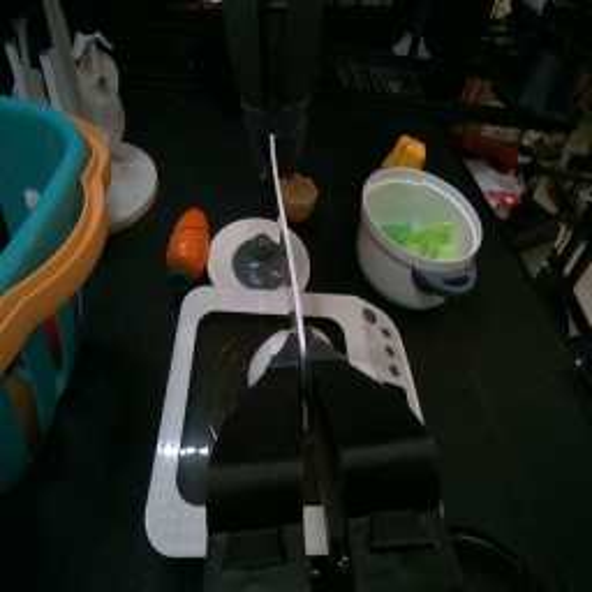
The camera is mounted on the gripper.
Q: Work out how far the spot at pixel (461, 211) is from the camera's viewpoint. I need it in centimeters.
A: Roughly 41.0 centimeters from the viewpoint.
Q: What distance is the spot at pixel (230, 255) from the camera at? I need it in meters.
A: Roughly 0.379 meters from the viewpoint.
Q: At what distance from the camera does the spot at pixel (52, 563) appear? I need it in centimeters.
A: 21.6 centimeters, roughly.
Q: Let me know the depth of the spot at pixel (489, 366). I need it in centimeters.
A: I'd estimate 36.0 centimeters.
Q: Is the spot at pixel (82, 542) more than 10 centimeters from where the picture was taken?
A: Yes
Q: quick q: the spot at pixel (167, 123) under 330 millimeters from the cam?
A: No
